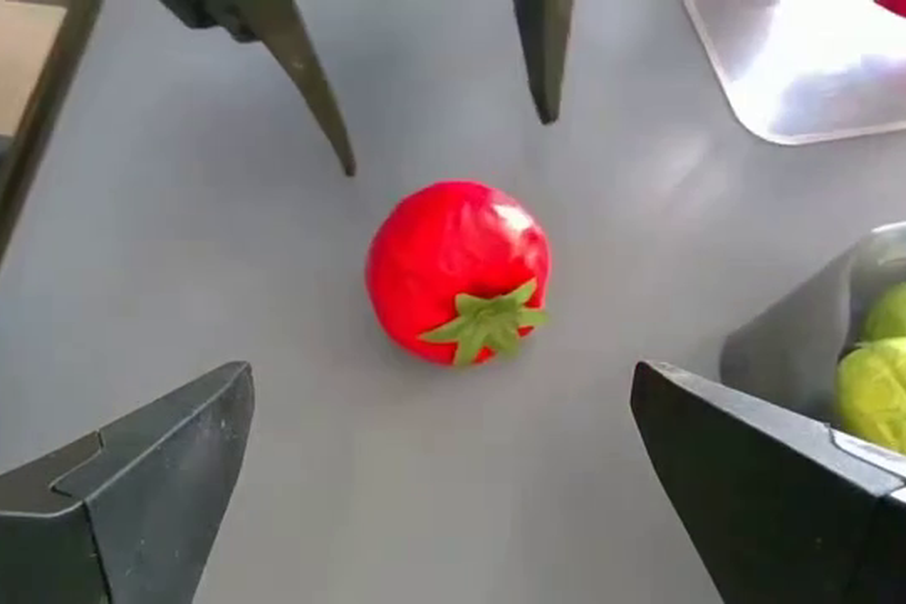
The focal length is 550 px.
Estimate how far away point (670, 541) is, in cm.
21.2
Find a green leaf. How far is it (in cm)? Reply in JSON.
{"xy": [447, 334], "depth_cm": 19.2}
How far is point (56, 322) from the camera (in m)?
0.24
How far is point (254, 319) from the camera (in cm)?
24.1
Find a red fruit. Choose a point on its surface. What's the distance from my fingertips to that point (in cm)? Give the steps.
Where the fingertips would meet: at (460, 394), depth ≈ 10.9 cm
Red fruit: at (458, 262), depth ≈ 18.6 cm
Ahead = object depth - fingertip depth = 18.6 - 10.9 = 7.7 cm
Right of the fingertips ≈ 0.7 cm
Down from the fingertips ≈ -3.2 cm
Straight-line distance = √(ahead² + right² + down²) = √(7.7² + 0.7² + (-3.2)²) = 8.4 cm
